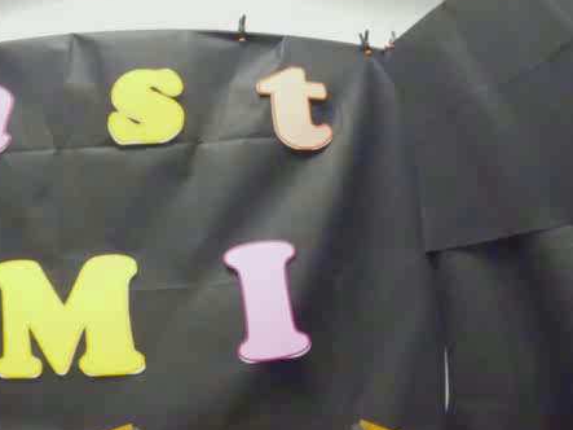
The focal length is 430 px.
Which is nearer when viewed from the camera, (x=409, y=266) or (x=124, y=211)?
(x=124, y=211)

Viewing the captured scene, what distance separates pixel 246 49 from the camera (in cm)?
111.9

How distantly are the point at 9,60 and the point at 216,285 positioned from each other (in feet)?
2.94

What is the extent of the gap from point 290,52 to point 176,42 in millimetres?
333

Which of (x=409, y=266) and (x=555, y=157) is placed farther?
(x=409, y=266)

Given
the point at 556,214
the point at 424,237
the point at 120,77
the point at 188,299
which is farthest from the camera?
the point at 424,237

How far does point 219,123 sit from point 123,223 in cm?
37.1

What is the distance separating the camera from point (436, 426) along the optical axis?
93.8 centimetres

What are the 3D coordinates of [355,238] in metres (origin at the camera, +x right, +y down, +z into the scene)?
(0.174, 0.065, 1.031)

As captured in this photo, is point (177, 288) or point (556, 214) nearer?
point (556, 214)

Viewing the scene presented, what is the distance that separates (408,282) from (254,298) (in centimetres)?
40.8

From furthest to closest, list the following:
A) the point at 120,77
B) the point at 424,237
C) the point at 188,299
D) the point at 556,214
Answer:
the point at 424,237 → the point at 120,77 → the point at 188,299 → the point at 556,214

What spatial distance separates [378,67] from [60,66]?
3.077ft

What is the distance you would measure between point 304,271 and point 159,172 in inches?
16.77

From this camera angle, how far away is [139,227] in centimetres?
88.7

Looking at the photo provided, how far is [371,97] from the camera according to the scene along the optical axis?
3.867ft

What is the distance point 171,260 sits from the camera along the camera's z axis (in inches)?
34.64

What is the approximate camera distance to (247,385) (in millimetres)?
825

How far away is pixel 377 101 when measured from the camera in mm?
1182

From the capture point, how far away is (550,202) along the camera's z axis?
71.3cm

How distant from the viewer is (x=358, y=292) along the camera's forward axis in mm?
991

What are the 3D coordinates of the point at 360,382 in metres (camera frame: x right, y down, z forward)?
(0.192, 0.457, 0.926)

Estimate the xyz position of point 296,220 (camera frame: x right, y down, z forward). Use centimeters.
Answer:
(2.5, 1.5, 98.1)
